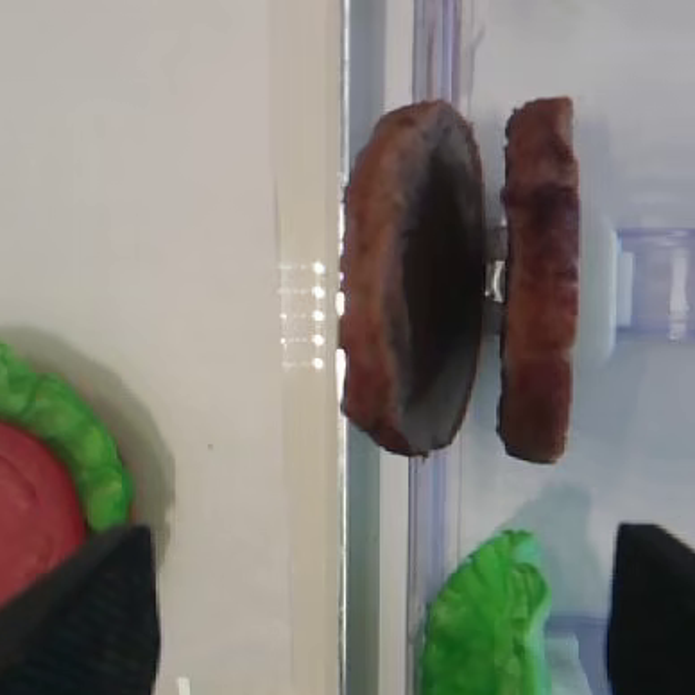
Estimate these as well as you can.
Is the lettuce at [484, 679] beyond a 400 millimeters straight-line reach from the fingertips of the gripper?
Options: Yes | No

No

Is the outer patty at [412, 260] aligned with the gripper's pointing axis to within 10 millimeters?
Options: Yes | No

No

